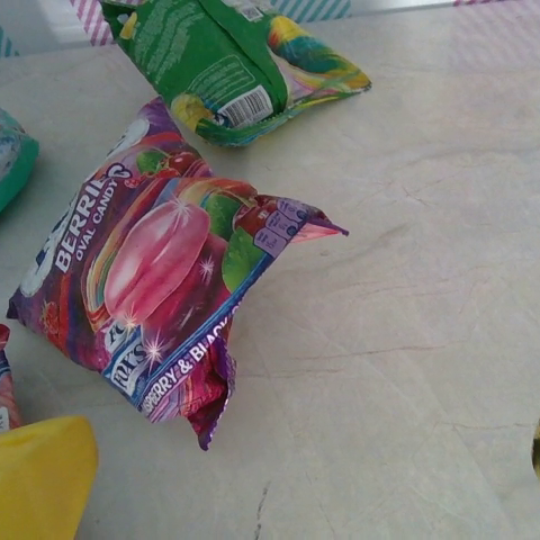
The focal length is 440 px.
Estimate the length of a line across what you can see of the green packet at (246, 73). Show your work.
True size ≈ 14.7 cm
Opposite edges: (142, 73), (362, 73)
Apparent size = 362 - 142 = 220 px
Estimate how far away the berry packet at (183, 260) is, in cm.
16.5
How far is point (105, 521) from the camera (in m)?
0.162
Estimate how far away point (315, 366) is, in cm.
18.8
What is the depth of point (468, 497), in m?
0.150
